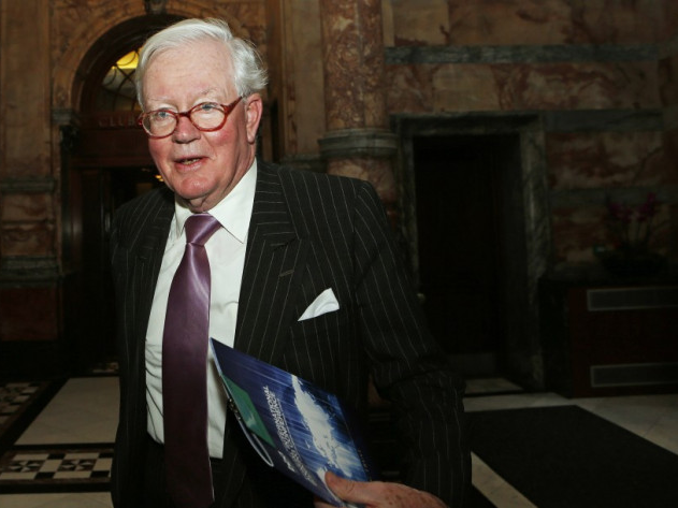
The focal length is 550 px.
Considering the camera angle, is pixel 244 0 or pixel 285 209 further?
pixel 244 0

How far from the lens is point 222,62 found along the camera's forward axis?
46.6 inches

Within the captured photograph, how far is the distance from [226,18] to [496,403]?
5.24 m

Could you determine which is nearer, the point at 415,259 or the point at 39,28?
the point at 415,259

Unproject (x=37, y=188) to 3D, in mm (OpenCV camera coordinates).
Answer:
(-3454, -750, 6189)

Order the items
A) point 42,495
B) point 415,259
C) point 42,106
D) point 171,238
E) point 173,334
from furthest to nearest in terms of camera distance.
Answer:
point 42,106 → point 415,259 → point 42,495 → point 171,238 → point 173,334

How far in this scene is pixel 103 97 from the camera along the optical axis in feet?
22.7

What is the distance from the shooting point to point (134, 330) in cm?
130

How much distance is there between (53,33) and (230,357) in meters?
7.04

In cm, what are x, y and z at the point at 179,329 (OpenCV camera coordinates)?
(-34, 16, 116)

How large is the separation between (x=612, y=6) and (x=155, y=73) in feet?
19.5

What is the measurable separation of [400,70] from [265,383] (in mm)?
5038

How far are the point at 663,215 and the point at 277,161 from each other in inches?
159

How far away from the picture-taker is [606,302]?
16.7ft

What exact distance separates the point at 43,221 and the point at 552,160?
5.60 metres

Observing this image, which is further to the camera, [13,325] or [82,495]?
[13,325]

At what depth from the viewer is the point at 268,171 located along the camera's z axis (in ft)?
4.42

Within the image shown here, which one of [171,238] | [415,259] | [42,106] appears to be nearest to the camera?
[171,238]

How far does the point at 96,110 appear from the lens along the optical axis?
22.6 ft

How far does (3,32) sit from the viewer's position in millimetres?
6206

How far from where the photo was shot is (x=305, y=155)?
17.9 feet

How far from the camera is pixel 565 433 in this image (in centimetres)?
433

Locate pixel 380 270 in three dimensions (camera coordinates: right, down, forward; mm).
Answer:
(89, 35, 1187)
